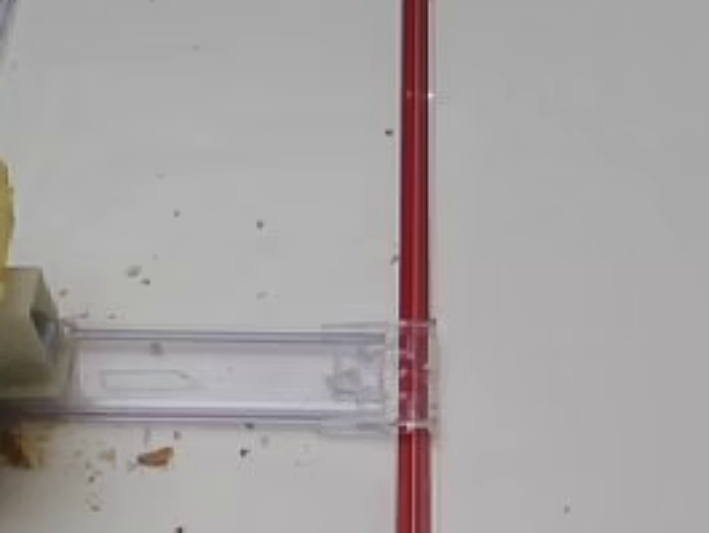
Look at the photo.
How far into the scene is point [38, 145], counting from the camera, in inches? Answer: Depth: 16.5 inches.
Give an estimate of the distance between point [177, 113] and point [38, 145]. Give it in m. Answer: Roughly 0.045 meters in a straight line.
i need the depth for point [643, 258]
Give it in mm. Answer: It's roughly 385 millimeters from the lens.
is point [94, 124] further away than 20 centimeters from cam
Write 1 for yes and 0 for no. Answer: 1
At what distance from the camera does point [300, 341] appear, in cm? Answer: Its depth is about 36.6 centimeters.
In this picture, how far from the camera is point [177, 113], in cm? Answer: That's 42.6 centimeters.
